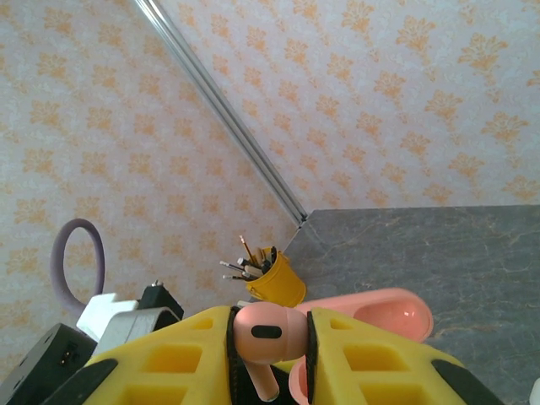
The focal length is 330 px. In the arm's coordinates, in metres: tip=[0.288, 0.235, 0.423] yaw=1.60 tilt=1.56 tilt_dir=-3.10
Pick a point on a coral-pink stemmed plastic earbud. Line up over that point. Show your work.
Coral-pink stemmed plastic earbud: pixel (262, 331)
Going straight down, the gripper lands at: (274, 323)
Error right in the picture ≈ 0.002 m
Error up in the picture ≈ -0.009 m
Picture right, in the arm's axes = (cos(yaw), sin(yaw)) = (cos(1.60), sin(1.60)) = (-0.029, 1.000)
Picture up, in the arm's axes = (-sin(yaw), cos(yaw)) = (-1.000, -0.029)
Move = error right · picture right + error up · picture up = 0.002 · (-0.029, 1.000) + (-0.009) · (-1.000, -0.029) = (0.009, 0.002) m
Goal = tip + move = (0.288, 0.235) + (0.009, 0.002) = (0.297, 0.237) m
Length of the move = √(0.009² + 0.002²) = 0.009 m
Lined up before moving (within 0.02 m)? 0.009 < 0.02, so yes
